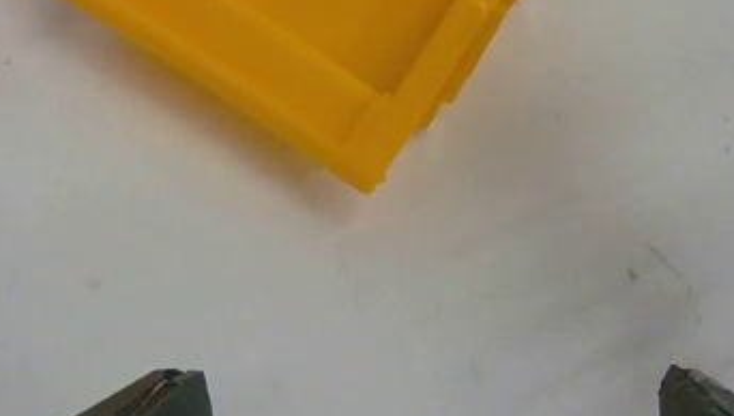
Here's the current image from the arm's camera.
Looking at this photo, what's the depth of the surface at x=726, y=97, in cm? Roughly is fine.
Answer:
40 cm
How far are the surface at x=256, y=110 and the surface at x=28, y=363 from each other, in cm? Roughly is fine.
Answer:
10 cm
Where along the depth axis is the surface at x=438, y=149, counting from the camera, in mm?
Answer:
344 mm
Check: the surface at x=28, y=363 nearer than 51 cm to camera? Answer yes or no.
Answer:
Yes
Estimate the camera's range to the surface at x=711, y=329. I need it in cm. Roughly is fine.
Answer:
33 cm
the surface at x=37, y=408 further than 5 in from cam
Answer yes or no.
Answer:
Yes
